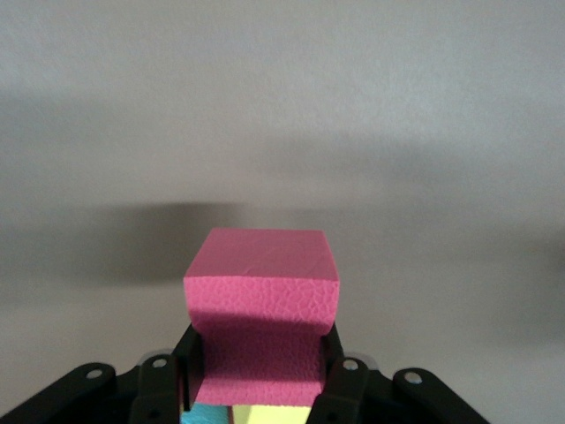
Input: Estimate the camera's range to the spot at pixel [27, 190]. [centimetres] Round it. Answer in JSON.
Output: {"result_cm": 23}
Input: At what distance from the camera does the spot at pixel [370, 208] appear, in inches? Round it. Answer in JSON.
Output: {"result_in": 12}
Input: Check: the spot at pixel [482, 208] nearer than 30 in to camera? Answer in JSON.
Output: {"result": true}
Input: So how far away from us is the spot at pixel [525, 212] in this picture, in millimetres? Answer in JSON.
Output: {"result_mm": 335}
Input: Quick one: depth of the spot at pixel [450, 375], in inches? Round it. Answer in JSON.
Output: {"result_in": 15}
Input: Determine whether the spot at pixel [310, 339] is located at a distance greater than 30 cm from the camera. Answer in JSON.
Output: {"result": false}
